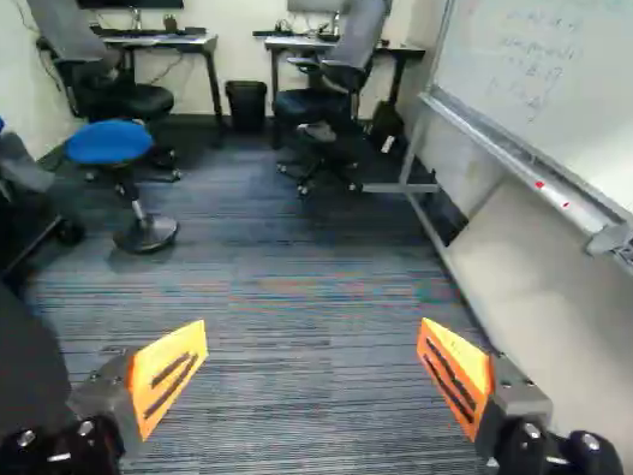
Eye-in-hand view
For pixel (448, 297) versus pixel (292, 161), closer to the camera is pixel (448, 297).
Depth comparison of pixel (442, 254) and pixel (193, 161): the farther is pixel (193, 161).
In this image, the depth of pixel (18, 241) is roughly 1.23 meters.
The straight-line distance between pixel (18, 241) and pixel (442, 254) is 2.00 meters.
